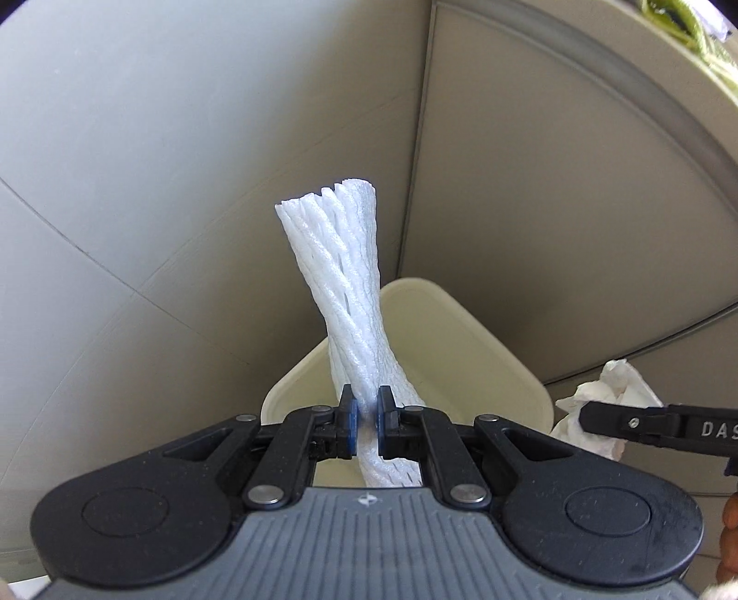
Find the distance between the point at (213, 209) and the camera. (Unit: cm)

27.4

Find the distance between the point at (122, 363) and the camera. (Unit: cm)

29.6

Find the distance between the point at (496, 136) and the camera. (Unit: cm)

34.1

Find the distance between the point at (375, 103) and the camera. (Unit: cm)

32.7

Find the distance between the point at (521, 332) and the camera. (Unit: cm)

59.9

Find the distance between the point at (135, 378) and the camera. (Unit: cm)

32.7

